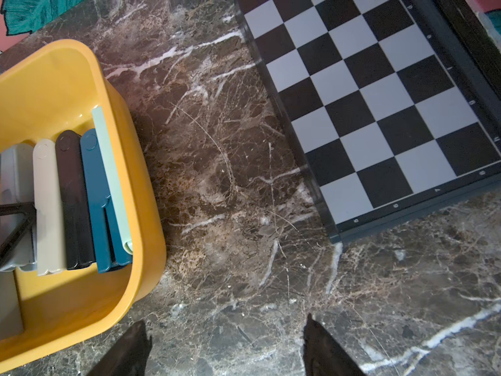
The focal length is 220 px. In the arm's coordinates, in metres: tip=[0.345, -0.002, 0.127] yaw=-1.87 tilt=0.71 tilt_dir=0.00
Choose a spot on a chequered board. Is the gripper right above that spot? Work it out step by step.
Chequered board: at (373, 103)
Where the gripper would land: (254, 290)
Gap right in the picture ≈ 0.097 m
Gap up in the picture ≈ 0.137 m
Picture right, in the arm's axes = (cos(yaw), sin(yaw)) = (cos(-1.87), sin(-1.87)) = (-0.295, -0.956)
Picture up, in the arm's axes = (-sin(yaw), cos(yaw)) = (0.956, -0.295)
Move = gap right * picture right + gap up * picture up = 0.097 * (-0.295, -0.956) + 0.137 * (0.956, -0.295) = (0.102, -0.133) m
Target = tip + move = (0.345, -0.002) + (0.102, -0.133) = (0.447, -0.135) m
Length of the move = sqrt(0.102^2 + (-0.133)^2) = 0.168 m
Lined up (within 0.02 m)? 0.168 >= 0.02, so no
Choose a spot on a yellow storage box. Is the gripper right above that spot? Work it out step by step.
Yellow storage box: at (115, 103)
Where the gripper would land: (254, 290)
Gap right in the picture ≈ -0.111 m
Gap up in the picture ≈ 0.150 m
Picture right, in the arm's axes = (cos(yaw), sin(yaw)) = (cos(-1.87), sin(-1.87)) = (-0.295, -0.956)
Picture up, in the arm's axes = (-sin(yaw), cos(yaw)) = (0.956, -0.295)
Move = gap right * picture right + gap up * picture up = -0.111 * (-0.295, -0.956) + 0.150 * (0.956, -0.295) = (0.176, 0.062) m
Target = tip + move = (0.345, -0.002) + (0.176, 0.062) = (0.521, 0.060) m
Length of the move = sqrt(0.176^2 + 0.062^2) = 0.187 m
Lined up (within 0.02 m)? 0.187 >= 0.02, so no
